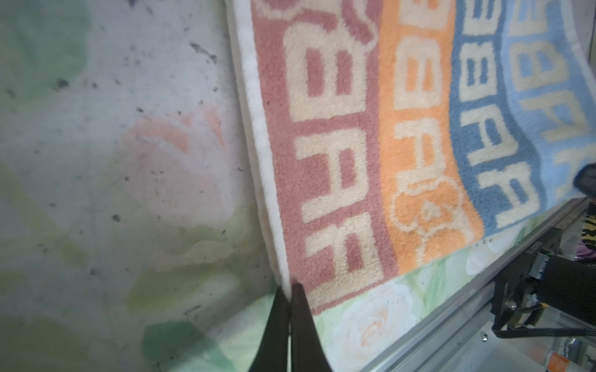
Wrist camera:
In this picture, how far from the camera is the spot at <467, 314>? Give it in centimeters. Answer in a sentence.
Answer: The z-distance from the camera to the spot at <467, 314> is 23.2 cm.
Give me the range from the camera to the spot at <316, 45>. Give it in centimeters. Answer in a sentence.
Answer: In camera coordinates, the spot at <316, 45> has a depth of 8.3 cm.
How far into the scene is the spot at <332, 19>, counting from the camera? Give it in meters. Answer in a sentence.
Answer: The spot at <332, 19> has a depth from the camera of 0.083 m.
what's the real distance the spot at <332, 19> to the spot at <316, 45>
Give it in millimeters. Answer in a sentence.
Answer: A straight line from the spot at <332, 19> to the spot at <316, 45> would be 12 mm long.
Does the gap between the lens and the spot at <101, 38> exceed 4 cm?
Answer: yes
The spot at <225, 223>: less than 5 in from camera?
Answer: yes
